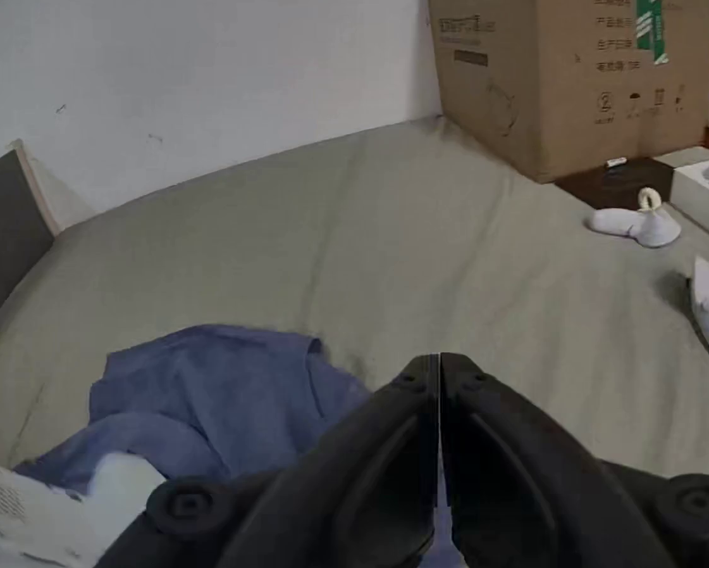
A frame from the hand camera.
<question>Work out whether the surface at x=663, y=282 or the surface at x=703, y=289 is the more distant one. Reply in plain English.</question>
<answer>It's the surface at x=663, y=282.</answer>
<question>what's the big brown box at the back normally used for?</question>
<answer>it's normally used for packing, shipping or storing things.</answer>
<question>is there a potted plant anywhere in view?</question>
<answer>no, there's no potted plant in view.</answer>
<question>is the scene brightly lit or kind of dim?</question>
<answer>it's kind of dim, with soft, dull lighting.</answer>
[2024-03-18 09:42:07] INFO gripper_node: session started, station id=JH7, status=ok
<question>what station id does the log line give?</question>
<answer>station id JH7</answer>
<question>Which is closest to the camera between the surface at x=193, y=182 and the shirt @ x=226, y=389? Reply in plain English.</question>
<answer>The shirt @ x=226, y=389 is the nearer one.</answer>
